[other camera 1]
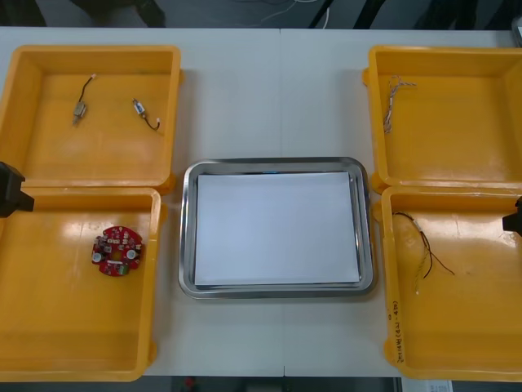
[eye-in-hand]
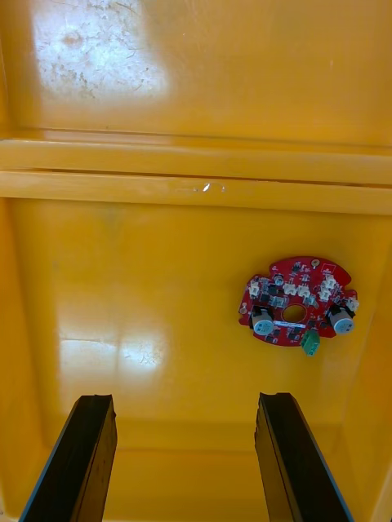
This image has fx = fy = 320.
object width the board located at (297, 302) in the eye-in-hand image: 8.7 centimeters
